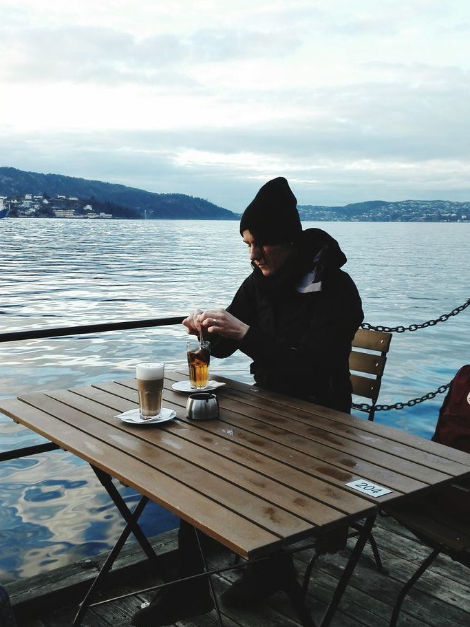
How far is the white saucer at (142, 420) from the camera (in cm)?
218.0
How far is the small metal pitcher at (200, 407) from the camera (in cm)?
221.9
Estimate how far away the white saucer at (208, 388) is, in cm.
261.1
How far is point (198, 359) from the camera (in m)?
2.473
